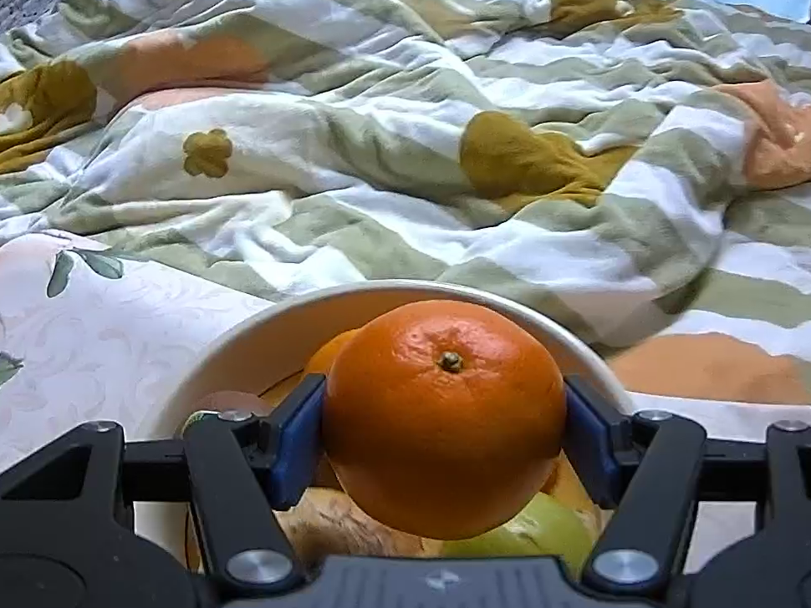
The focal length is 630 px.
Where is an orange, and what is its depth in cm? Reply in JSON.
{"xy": [442, 402], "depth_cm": 11.0}
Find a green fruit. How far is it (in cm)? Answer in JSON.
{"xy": [545, 526], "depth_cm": 16.3}
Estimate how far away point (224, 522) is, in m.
0.065
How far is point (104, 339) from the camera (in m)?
0.295
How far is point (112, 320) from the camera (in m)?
0.304
